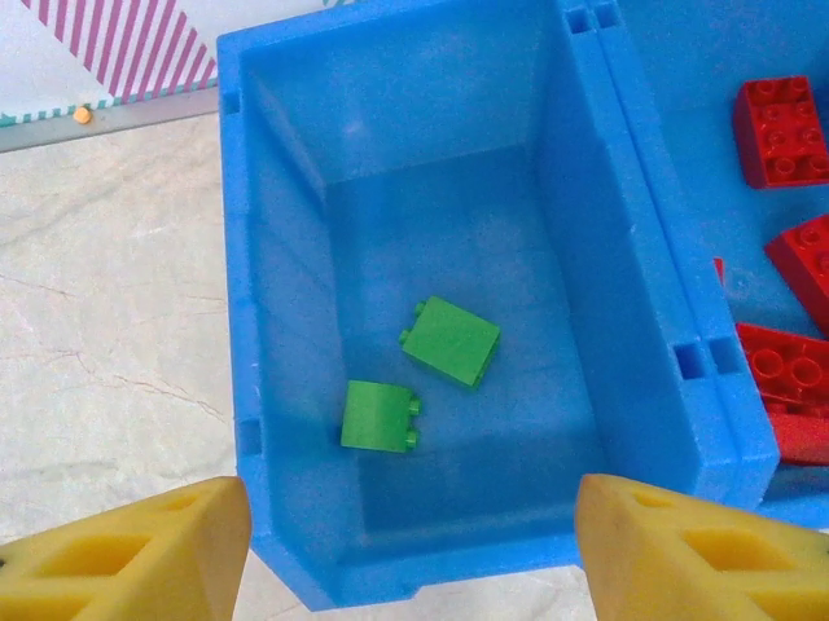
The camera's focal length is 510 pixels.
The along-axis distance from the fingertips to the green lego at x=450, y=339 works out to 0.146 metres.
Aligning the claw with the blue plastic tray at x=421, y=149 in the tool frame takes 0.008 metres right and 0.029 metres up.
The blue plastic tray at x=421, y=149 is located 0.235 metres from the end effector's fingertips.
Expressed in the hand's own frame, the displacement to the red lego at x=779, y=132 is 0.193 metres right, 0.042 metres up and 0.207 metres forward.
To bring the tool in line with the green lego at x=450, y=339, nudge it right.
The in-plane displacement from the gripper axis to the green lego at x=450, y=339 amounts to 0.020 metres right and 0.047 metres down.
